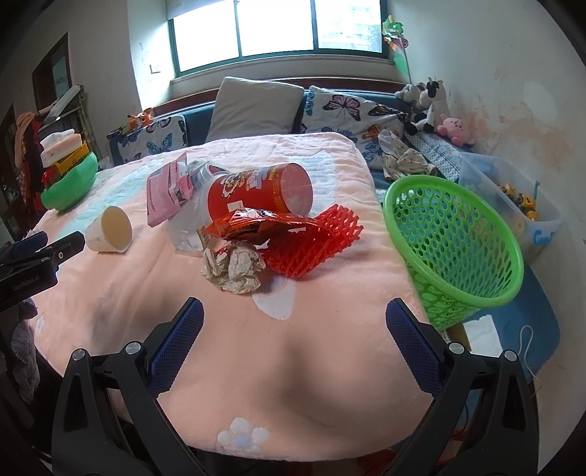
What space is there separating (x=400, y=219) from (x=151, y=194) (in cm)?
41.2

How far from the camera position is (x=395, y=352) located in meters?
0.166

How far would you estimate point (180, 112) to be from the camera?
1.184 m

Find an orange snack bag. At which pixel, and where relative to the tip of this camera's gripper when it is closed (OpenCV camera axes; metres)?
(256, 225), offset (-0.031, -0.045, 0.051)

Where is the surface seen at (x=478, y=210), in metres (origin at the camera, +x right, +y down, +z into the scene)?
(0.348, -0.048, 0.321)

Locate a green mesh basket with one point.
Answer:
(454,249)

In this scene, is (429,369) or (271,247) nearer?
(429,369)

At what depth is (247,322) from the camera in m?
0.203

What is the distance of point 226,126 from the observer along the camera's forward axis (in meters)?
1.117

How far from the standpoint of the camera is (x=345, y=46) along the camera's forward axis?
1.456m

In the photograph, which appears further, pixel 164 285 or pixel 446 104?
pixel 446 104

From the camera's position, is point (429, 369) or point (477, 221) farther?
point (477, 221)

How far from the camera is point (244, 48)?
1475 mm

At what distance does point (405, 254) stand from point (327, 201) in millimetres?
151

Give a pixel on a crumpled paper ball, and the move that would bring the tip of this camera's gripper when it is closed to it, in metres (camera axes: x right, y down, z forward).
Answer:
[234,267], offset (-0.057, -0.007, 0.076)

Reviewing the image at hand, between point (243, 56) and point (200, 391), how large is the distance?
89.17 inches

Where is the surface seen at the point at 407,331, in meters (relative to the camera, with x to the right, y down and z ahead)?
(0.050, 0.042, 0.085)

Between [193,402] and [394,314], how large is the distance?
0.577 feet

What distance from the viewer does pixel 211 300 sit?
222 mm

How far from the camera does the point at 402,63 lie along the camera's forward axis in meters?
1.100

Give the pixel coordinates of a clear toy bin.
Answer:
[520, 198]
